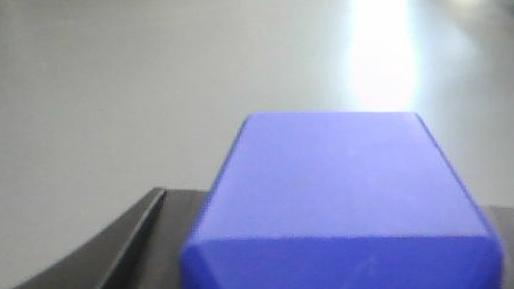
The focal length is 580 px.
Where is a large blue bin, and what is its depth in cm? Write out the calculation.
Position in the image: (340, 262)
Opposite edges: (181, 267), (500, 267)
Span in the image = 500 - 181 = 319 px
Physical span ~ 4.2 cm
Distance = focal length * physical span / span in the image = 580 * 4.2 / 319 = 7.6 cm
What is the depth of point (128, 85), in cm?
225.0
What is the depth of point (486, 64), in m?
2.306
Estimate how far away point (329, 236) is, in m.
0.077
